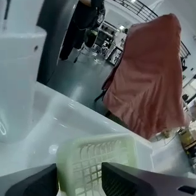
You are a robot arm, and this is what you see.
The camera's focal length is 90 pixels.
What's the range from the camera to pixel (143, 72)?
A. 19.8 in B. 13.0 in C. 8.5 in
A.
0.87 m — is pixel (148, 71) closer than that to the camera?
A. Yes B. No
A.
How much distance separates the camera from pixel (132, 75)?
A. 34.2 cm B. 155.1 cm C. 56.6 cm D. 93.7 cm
C.
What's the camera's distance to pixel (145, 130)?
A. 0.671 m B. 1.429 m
A.
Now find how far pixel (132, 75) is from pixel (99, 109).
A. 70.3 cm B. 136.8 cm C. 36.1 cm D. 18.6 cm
A.
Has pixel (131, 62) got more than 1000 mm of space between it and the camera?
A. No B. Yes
A.
